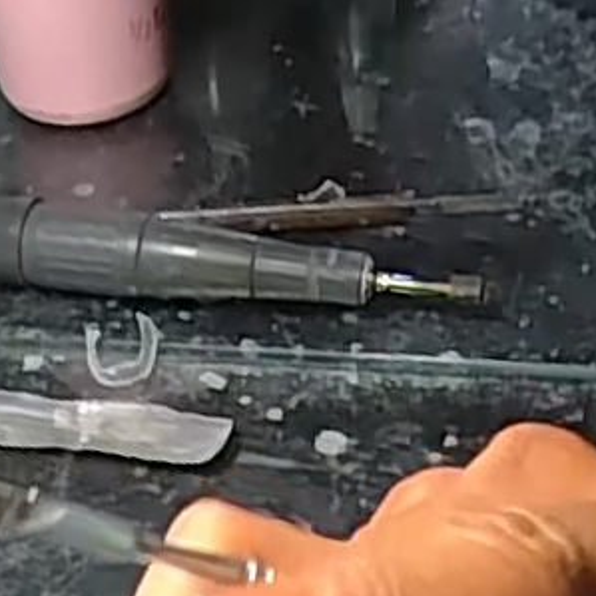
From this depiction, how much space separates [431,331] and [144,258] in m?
0.093

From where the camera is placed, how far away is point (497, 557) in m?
0.135

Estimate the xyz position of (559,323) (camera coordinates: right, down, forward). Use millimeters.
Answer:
(79, 8, 398)

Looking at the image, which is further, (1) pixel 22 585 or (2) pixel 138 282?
(2) pixel 138 282

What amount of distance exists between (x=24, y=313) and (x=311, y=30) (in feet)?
1.053

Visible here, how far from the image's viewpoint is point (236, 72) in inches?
27.67

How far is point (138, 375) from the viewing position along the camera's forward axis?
0.386 metres

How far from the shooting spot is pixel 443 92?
1.628 ft

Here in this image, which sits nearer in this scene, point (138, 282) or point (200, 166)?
point (138, 282)

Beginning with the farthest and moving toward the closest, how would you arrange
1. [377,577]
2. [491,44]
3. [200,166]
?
1. [491,44]
2. [200,166]
3. [377,577]

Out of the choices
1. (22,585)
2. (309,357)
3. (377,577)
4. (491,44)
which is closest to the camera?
(377,577)

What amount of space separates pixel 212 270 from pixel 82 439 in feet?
0.234

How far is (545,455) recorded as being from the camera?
7.27 inches

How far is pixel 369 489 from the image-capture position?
35.1 centimetres

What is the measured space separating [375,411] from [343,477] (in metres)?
0.027

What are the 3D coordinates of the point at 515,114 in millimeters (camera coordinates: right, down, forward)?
(80, -68, 482)

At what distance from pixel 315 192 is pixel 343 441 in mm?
115

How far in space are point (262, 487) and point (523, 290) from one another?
0.369ft

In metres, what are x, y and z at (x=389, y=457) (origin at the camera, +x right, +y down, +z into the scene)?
(0.025, 0.045, 0.359)

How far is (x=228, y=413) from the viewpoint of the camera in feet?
1.228

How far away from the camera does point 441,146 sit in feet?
1.541

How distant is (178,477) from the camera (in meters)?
0.355

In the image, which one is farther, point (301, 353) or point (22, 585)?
point (301, 353)
